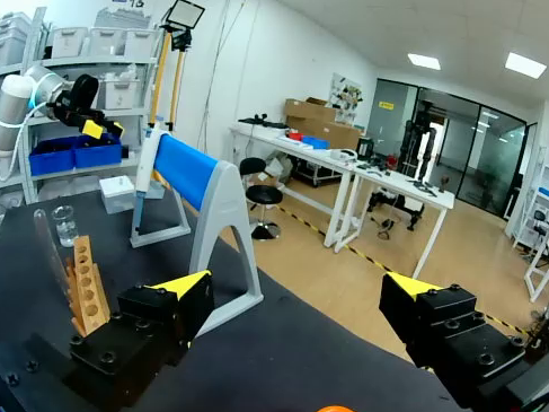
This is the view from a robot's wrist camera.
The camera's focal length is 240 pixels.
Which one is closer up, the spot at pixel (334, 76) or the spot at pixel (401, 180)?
The spot at pixel (401, 180).
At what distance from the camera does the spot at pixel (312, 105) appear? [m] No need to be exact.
Roughly 3.3 m.
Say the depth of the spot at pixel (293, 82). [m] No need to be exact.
Roughly 3.3 m.
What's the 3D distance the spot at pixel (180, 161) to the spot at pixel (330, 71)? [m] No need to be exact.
Roughly 4.3 m.
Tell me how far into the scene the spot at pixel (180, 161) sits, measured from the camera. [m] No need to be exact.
Roughly 0.3 m.
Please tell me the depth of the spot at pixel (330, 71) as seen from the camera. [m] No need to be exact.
Roughly 3.7 m.
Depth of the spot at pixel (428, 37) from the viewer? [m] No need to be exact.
Roughly 2.2 m.
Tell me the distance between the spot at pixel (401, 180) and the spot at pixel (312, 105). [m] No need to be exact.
Roughly 2.1 m.
